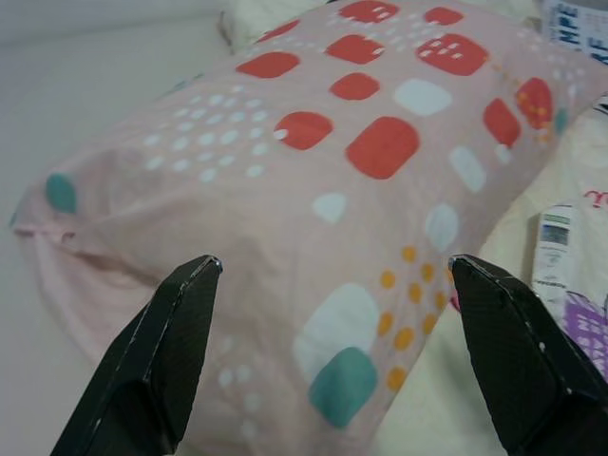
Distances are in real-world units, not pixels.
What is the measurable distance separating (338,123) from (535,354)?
29.7 cm

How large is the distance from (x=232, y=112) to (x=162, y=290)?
30.3 cm

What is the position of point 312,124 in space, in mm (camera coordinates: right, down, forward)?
(4, -92, 343)

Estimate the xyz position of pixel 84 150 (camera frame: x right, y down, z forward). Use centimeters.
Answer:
(-22.1, -8.0, 38.9)

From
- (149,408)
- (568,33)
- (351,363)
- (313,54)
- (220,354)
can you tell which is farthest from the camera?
(568,33)

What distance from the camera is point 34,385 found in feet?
1.17

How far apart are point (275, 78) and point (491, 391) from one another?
0.37m

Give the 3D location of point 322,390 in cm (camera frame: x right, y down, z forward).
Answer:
(1.0, 10.8, 26.7)

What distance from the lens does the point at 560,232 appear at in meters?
0.41

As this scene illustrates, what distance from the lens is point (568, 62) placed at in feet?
1.76

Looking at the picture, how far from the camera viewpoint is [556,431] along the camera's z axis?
7.0cm

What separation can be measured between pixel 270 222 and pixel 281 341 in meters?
0.09

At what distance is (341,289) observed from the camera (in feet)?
0.91

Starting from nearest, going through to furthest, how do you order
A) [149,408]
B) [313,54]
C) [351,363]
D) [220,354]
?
[149,408] < [351,363] < [220,354] < [313,54]

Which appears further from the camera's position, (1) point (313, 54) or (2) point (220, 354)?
(1) point (313, 54)

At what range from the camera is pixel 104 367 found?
69mm

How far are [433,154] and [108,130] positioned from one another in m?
0.32

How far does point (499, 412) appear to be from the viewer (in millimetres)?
86

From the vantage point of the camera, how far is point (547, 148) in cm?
47.5

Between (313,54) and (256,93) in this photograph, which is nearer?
(256,93)

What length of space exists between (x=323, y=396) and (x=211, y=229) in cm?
14.5

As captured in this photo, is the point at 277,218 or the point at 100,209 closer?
the point at 277,218

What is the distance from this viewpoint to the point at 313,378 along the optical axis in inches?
10.51
